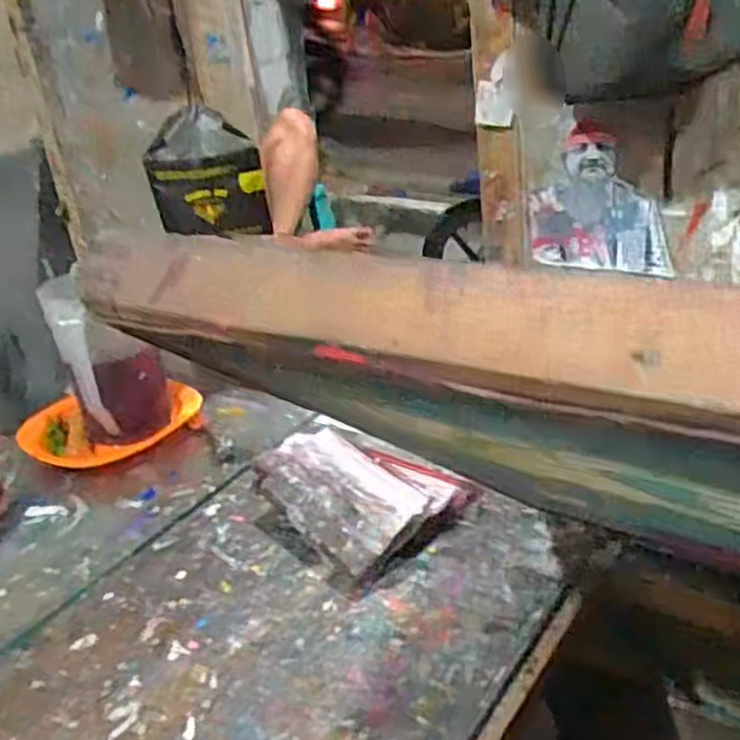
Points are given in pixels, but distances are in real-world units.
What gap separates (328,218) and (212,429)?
1.565 metres

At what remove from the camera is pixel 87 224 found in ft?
4.153

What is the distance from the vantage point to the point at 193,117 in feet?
3.201

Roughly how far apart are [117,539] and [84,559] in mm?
39

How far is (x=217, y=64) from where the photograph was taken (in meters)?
1.057

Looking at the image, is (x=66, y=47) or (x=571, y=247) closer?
(x=571, y=247)

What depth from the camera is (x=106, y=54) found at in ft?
3.606

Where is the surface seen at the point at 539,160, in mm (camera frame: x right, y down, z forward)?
(171, -211, 782)

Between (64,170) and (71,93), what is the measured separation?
126 millimetres

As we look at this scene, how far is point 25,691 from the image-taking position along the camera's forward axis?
704 millimetres

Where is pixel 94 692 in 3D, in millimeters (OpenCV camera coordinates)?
(-243, 284, 684)

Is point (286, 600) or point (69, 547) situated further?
point (69, 547)

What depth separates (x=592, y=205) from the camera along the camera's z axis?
76.4 cm

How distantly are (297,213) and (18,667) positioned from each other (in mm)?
1782

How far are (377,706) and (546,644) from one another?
158mm

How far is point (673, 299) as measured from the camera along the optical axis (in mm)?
195

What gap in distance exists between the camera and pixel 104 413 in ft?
3.349

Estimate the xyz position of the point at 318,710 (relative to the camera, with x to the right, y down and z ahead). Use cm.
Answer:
(-4.2, 27.8, 63.4)

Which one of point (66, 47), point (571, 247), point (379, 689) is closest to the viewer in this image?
point (379, 689)

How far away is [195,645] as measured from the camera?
72.1 centimetres

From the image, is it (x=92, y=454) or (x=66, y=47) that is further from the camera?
(x=66, y=47)

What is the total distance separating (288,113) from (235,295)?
2184 millimetres

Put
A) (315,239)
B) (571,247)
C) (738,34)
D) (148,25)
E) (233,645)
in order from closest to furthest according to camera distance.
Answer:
1. (738,34)
2. (233,645)
3. (571,247)
4. (148,25)
5. (315,239)
